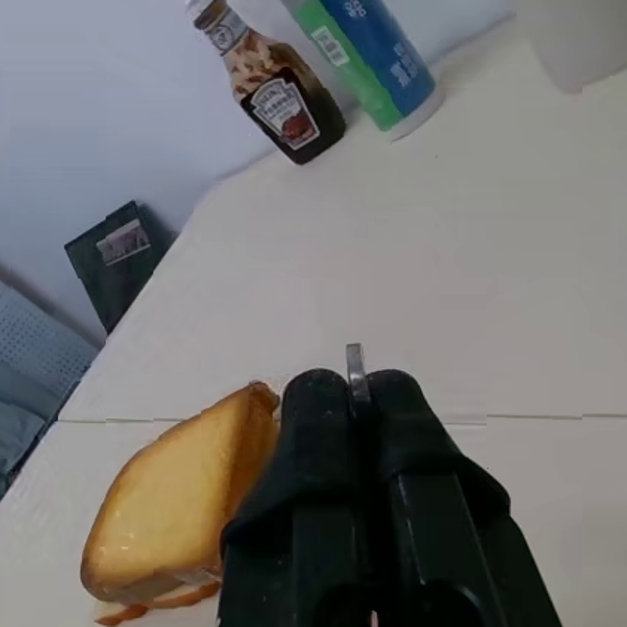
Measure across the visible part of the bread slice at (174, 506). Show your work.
Actual size ≈ 11.7 cm
Endpoints: (132, 605), (219, 402)
Size in the image = √((219 - 132)² + (605 - 402)²) = 221 px
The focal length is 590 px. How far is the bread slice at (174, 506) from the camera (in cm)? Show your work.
Depth = focal length × actual size / size in the image = 590 × 11.7 / 221 = 31.2 cm
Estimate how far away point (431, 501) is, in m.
0.064
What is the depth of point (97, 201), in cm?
98.2
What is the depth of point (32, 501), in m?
0.556
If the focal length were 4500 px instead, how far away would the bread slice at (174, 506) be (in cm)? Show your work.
Depth = focal length × actual size / size in the image = 4500 × 11.7 / 221 = 238.2 cm
